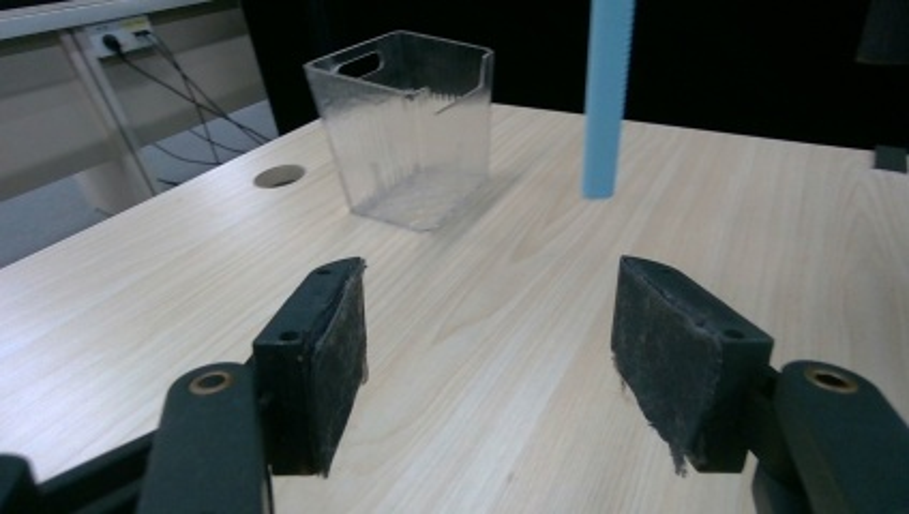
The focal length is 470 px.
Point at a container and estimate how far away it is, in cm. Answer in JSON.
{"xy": [395, 153], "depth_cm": 31.3}
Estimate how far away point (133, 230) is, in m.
0.381
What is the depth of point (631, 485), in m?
0.189
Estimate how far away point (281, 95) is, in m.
1.435
